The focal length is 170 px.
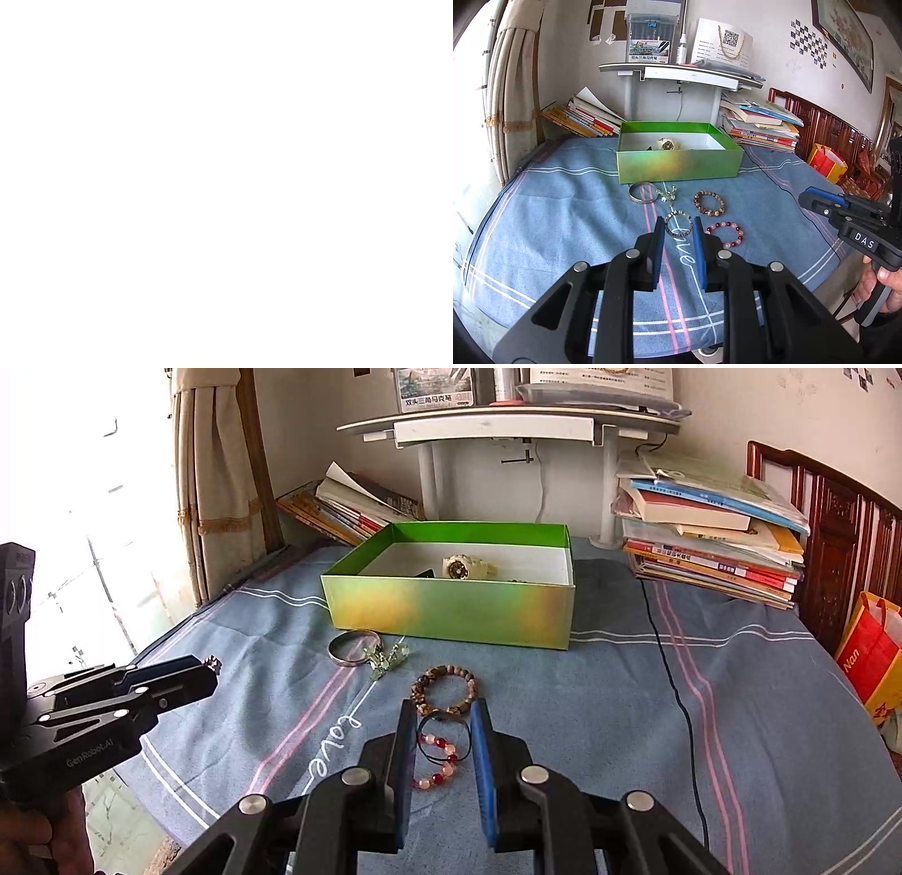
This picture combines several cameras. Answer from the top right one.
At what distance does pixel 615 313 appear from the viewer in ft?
0.14

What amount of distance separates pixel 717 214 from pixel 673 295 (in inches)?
6.26

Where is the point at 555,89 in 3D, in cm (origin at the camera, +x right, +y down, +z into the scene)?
(-47.0, -34.6, 48.1)

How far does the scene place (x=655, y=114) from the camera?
681 millimetres

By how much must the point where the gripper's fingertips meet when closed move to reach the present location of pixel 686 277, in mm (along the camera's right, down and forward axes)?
(12, 92, 61)

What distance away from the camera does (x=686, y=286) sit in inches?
7.15

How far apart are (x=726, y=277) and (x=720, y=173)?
33.3 cm

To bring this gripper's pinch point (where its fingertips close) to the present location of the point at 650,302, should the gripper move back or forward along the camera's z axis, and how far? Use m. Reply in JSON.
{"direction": "forward", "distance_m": 0.028}

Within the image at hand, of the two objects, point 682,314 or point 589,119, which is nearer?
point 682,314

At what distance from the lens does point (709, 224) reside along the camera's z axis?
0.28 meters

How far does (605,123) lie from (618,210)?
1.162 ft

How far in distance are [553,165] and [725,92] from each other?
2.101ft

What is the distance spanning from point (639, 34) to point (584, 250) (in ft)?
1.83

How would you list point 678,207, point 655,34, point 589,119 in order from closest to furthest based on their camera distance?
point 678,207
point 655,34
point 589,119

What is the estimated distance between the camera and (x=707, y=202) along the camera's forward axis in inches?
12.66

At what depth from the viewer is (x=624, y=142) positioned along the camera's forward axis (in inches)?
18.07

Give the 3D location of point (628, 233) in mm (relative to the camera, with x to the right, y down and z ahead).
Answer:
(-72, 83, 241)

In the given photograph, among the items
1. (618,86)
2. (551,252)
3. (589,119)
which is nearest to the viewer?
(551,252)

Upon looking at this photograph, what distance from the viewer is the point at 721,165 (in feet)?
1.22

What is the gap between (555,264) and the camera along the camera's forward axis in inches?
6.70

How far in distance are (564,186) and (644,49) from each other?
17.28 inches

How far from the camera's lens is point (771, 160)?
1.672 ft

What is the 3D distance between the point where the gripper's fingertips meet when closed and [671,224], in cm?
14.3

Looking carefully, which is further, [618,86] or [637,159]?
[618,86]

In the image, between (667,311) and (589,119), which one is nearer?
(667,311)

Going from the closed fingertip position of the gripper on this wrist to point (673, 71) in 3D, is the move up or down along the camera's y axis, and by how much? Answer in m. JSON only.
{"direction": "up", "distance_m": 0.285}

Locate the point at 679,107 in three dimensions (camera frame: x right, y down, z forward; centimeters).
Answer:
(1.1, -29.9, 68.1)
